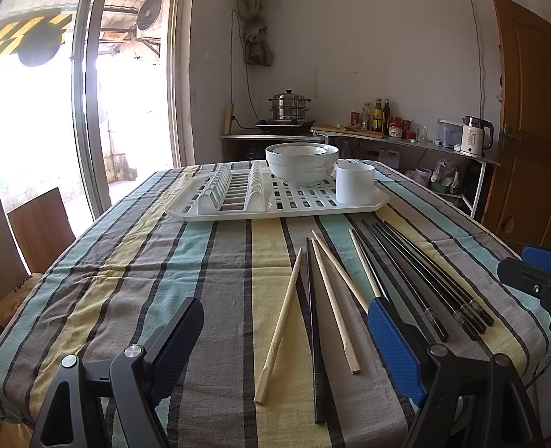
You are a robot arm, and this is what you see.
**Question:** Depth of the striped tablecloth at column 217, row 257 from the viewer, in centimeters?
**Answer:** Approximately 29.0 cm

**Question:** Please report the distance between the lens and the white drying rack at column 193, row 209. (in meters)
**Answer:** Approximately 0.404 m

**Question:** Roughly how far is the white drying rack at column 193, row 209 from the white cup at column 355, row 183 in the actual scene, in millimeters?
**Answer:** Approximately 273 mm

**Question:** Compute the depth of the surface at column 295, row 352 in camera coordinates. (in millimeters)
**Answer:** Approximately 173 mm

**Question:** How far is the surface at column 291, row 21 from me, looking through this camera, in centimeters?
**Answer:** Approximately 153.0 cm

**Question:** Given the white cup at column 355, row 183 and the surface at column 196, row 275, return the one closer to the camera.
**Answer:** The surface at column 196, row 275

